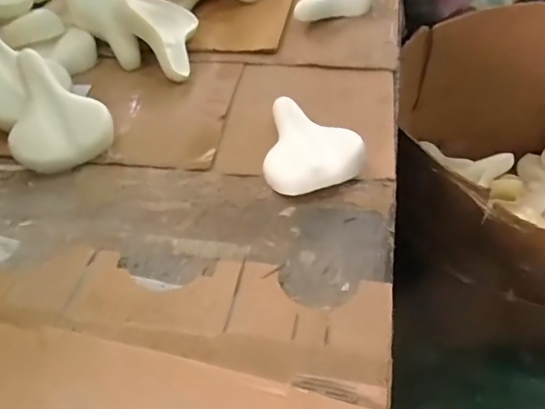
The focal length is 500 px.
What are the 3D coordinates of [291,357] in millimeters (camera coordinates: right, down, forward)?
(26, 204, 672)

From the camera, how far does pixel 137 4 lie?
48.23 inches

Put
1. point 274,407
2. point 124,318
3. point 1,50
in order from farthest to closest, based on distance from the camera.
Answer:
point 1,50
point 124,318
point 274,407

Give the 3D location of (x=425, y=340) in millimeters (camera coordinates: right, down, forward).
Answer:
(436, 387, 1409)

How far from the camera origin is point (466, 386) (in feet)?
4.796

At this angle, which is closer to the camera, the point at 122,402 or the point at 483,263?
the point at 122,402

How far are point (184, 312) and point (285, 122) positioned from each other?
1.492 ft

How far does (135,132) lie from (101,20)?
38.0 centimetres

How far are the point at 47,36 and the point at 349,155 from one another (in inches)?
33.83

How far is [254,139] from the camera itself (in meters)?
1.037

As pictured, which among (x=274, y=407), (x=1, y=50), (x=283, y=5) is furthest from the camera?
(x=283, y=5)

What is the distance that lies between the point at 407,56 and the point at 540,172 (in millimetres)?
764

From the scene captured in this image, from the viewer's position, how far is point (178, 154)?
1.043m

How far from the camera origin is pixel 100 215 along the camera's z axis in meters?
0.918

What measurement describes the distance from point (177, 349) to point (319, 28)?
952 millimetres

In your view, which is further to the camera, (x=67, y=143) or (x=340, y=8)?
(x=340, y=8)

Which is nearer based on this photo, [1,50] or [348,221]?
[348,221]

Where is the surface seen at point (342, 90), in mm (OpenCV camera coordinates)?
(149, -243, 1069)

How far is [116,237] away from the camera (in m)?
0.898

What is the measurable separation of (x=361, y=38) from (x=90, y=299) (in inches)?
36.94

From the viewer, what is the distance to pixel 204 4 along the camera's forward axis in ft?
4.482

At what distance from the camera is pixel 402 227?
1.254m

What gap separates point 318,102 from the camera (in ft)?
3.455
